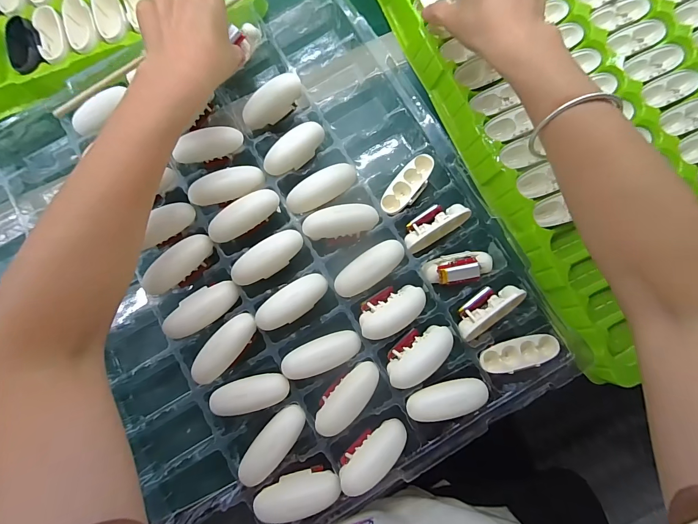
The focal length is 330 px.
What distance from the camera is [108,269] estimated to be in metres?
0.210

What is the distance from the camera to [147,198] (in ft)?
0.763

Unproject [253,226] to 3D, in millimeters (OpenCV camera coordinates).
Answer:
(-87, -32, 298)

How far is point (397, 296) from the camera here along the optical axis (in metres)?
0.283

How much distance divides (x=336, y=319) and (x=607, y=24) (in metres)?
0.405

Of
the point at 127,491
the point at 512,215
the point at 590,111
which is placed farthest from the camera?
the point at 512,215

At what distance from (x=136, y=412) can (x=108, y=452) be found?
116 millimetres

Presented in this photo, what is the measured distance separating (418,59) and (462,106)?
0.077 metres

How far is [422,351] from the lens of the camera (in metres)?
0.275

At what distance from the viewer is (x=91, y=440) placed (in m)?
0.190

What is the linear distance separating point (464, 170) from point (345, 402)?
9.33 inches

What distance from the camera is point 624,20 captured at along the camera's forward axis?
1.080 ft

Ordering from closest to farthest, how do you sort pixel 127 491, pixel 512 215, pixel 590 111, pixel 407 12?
pixel 127 491
pixel 590 111
pixel 512 215
pixel 407 12

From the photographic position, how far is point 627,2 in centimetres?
33.4

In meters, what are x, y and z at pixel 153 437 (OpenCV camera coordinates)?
(-0.173, 0.155, 0.291)

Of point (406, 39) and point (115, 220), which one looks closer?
point (115, 220)

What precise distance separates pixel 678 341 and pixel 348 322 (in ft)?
0.688

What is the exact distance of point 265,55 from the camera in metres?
0.349

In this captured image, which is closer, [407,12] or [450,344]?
[450,344]

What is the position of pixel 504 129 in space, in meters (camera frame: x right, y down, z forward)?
(0.151, -0.128, 0.319)

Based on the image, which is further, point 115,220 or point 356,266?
point 356,266

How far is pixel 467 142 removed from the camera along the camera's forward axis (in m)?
0.318

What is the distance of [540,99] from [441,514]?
1.073ft
